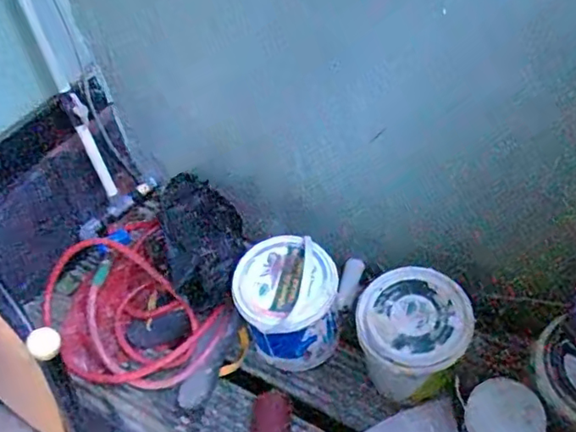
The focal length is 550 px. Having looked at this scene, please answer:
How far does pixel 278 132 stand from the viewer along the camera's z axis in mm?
1111

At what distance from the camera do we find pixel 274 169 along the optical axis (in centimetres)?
113.5

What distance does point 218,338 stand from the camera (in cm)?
106.6

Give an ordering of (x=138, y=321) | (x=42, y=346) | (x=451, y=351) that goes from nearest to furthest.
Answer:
(x=42, y=346), (x=451, y=351), (x=138, y=321)

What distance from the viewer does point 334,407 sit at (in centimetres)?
100.1

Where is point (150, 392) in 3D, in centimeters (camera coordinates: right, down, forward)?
(-26.5, 34.0, 105.9)

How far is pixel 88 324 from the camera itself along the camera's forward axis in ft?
3.814

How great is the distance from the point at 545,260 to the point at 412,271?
20.6 cm

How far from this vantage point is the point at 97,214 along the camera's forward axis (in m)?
1.236

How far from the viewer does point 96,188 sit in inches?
47.56

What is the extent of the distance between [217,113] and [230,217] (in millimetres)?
246

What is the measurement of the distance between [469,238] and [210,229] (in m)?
0.528

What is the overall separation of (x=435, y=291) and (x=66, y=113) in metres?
0.770

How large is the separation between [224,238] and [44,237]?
40.7 cm

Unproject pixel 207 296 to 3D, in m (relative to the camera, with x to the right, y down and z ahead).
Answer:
(-0.162, 0.162, 1.114)

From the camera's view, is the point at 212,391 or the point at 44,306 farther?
the point at 44,306

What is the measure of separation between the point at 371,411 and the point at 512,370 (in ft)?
0.848

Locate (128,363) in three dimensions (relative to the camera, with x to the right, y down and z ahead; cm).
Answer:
(-32.4, 30.0, 111.6)

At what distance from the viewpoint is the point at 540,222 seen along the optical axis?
870 millimetres

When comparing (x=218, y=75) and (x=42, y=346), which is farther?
(x=218, y=75)

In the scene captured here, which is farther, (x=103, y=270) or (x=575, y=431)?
(x=103, y=270)

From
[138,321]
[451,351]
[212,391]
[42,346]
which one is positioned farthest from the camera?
[138,321]

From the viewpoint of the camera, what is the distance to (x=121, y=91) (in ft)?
3.873
